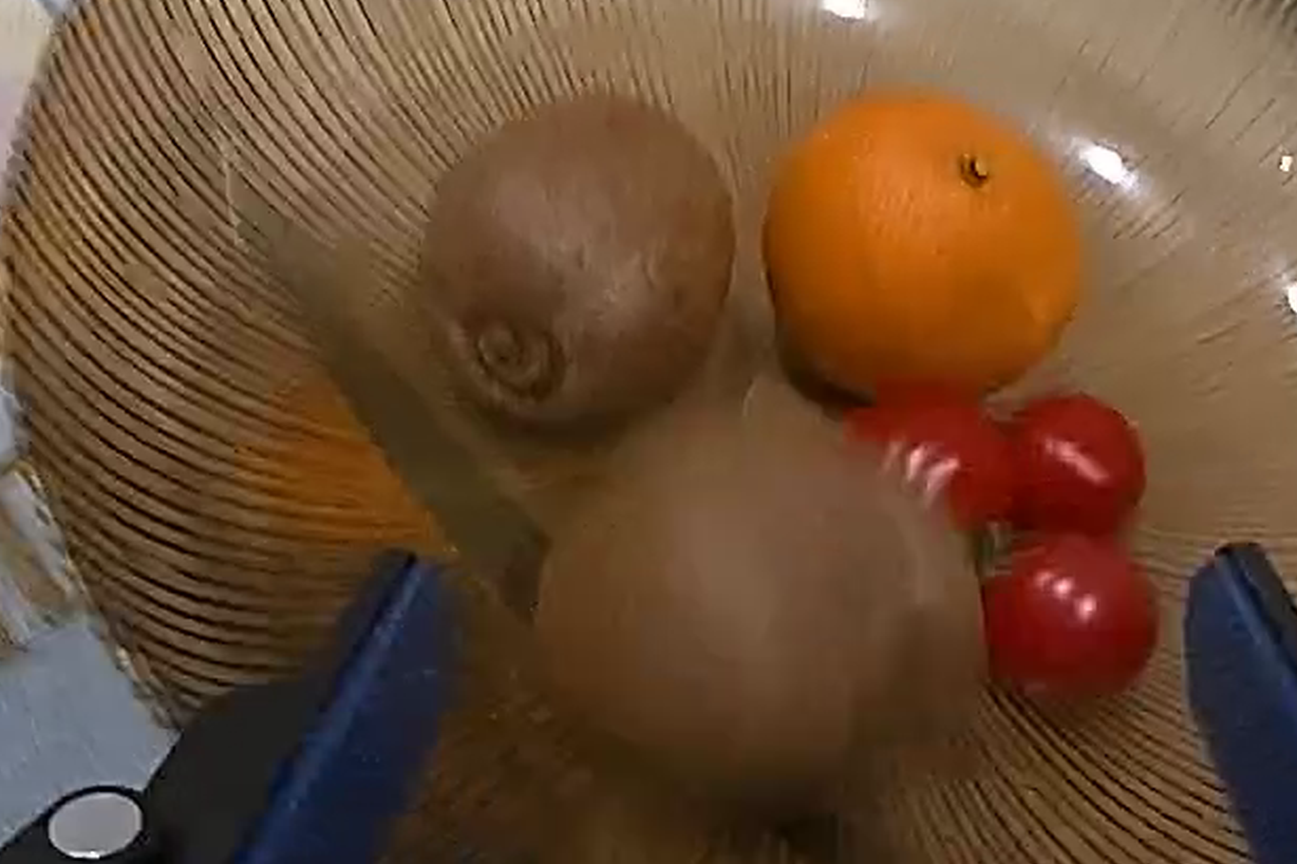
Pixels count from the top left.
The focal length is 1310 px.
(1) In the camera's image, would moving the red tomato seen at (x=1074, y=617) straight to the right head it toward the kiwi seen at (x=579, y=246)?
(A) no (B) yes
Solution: A
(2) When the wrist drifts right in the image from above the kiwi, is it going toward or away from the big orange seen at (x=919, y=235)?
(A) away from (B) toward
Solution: B
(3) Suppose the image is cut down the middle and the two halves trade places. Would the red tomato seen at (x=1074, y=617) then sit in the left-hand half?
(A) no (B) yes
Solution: B
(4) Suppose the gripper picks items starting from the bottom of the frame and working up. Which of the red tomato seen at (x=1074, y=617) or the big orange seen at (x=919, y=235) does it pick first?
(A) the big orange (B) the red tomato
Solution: B
